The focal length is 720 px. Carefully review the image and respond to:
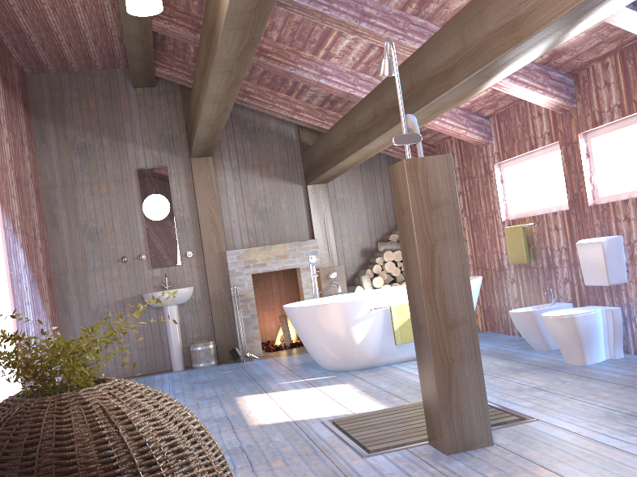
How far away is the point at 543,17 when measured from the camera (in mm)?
3360

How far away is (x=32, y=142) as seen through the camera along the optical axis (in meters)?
8.25

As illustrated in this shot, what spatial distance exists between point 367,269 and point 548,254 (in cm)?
280

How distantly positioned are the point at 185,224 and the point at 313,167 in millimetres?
1691

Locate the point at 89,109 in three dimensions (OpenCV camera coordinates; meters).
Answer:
(-2.68, -1.51, 8.53)

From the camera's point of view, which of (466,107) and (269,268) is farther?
(269,268)

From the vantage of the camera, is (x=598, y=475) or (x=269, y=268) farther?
(x=269, y=268)

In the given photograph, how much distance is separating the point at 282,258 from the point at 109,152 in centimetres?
238

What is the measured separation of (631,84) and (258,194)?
16.2 ft

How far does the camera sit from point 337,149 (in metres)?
7.28

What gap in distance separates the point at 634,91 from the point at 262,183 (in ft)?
16.2

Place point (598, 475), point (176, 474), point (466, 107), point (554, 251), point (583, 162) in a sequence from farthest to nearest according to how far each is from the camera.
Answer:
point (466, 107)
point (554, 251)
point (583, 162)
point (598, 475)
point (176, 474)

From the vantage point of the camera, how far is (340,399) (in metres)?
5.27

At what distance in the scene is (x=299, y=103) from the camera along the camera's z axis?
8343mm

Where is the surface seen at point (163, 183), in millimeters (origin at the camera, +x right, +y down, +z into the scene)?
(-1840, -660, 8634)

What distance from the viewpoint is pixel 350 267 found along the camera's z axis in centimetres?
909

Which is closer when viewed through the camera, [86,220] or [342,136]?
[342,136]

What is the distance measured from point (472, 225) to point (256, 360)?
2.89 m

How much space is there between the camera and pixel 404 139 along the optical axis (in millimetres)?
3832

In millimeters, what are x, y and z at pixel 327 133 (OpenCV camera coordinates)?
(96, -1110, 7610)

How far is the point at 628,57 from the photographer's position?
4.94 meters

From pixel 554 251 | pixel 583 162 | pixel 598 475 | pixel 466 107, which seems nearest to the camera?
pixel 598 475

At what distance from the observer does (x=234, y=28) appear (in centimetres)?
426
